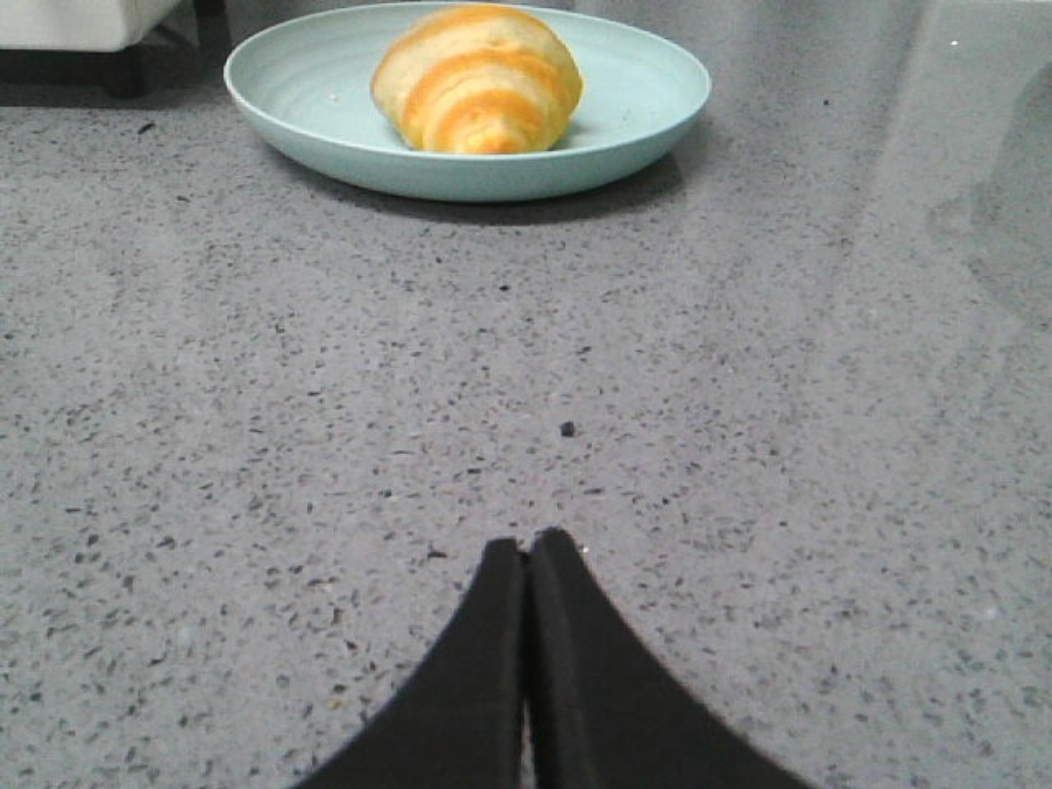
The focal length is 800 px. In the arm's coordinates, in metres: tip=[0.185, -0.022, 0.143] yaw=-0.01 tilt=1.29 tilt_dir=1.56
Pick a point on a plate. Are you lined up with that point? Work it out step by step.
Plate: pixel (641, 115)
Spot straight below the gripper: (535, 738)
Error right in the image ≈ 0.055 m
Error up in the image ≈ 0.294 m
Image right, in the arm's axes = (cos(yaw), sin(yaw)) = (cos(-0.01), sin(-0.01)) = (1.000, -0.010)
Image up, in the arm's axes = (-sin(yaw), cos(yaw)) = (0.010, 1.000)
Move = error right × image right + error up × image up = 0.055 × (1.000, -0.010) + 0.294 × (0.010, 1.000) = (0.058, 0.293) m
Target = tip + move = (0.185, -0.022) + (0.058, 0.293) = (0.243, 0.271) m
Length of the move = √(0.058² + 0.293²) = 0.299 m
Lined up (within 0.02 m)? 0.299 ≥ 0.02, so no
